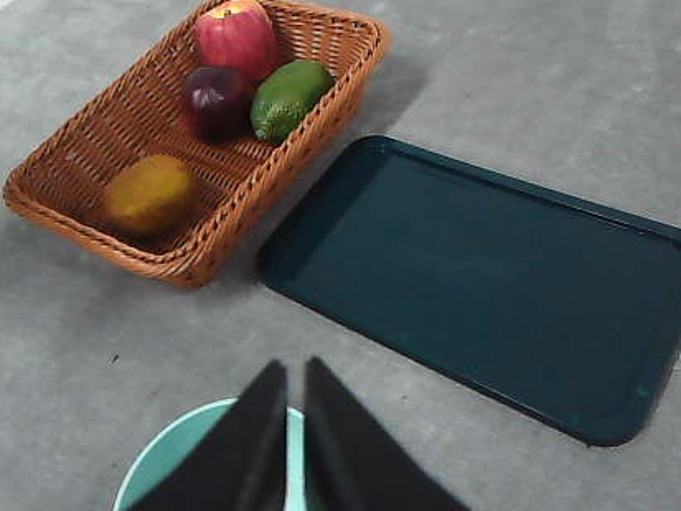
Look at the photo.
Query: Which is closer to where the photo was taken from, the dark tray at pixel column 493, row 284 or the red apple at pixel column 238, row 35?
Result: the dark tray
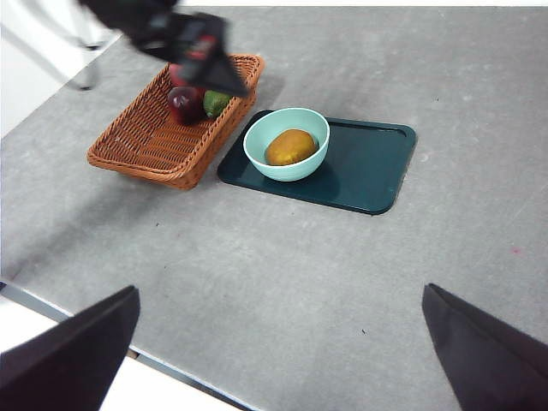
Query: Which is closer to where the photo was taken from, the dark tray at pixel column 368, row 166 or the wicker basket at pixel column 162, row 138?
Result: the dark tray
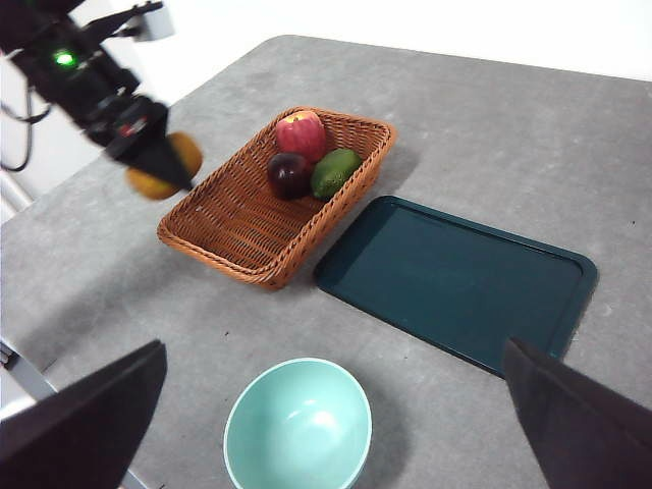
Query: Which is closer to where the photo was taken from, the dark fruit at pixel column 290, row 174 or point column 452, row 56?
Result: the dark fruit at pixel column 290, row 174
